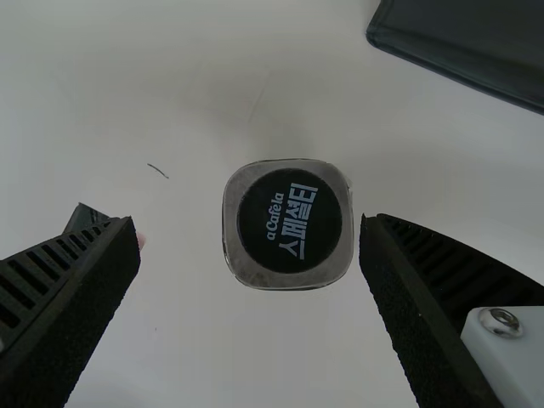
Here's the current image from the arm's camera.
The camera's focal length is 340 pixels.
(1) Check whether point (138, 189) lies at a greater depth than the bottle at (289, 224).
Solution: Yes
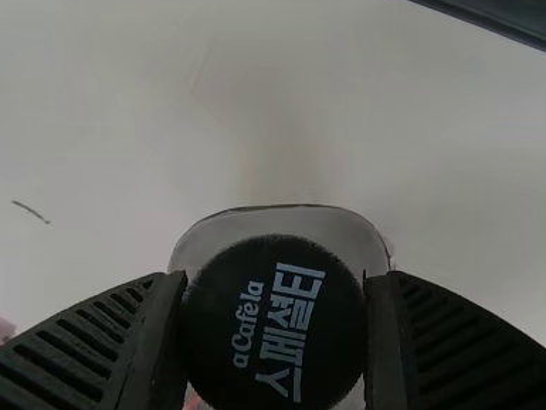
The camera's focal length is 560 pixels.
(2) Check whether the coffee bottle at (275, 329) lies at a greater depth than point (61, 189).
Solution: No
